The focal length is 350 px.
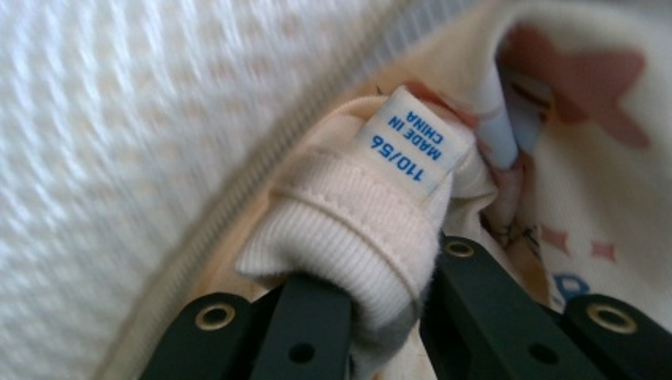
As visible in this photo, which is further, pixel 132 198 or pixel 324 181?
pixel 132 198

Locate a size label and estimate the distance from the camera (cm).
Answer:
[412, 143], 7.5 cm

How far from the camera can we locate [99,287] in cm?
10.4

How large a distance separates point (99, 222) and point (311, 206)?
7.5 centimetres

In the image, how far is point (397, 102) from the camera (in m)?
0.08

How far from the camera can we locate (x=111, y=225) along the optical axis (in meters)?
0.10

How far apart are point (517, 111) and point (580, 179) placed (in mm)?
26

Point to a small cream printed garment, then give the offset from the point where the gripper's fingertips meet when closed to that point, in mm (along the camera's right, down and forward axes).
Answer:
[357, 230], offset (-6, 6, -45)

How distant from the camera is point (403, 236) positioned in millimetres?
69

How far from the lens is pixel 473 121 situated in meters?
0.09

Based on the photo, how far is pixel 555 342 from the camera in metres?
0.05

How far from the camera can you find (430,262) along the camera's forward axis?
0.07m

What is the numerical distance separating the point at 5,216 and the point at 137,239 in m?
0.03

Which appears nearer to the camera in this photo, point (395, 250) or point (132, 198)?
point (395, 250)

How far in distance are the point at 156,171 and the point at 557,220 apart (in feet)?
0.40

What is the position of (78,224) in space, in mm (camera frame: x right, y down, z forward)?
(-77, 10, 101)

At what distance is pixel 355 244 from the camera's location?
6.6 cm

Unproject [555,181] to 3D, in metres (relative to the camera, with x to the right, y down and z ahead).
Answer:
(0.063, -0.003, 0.098)
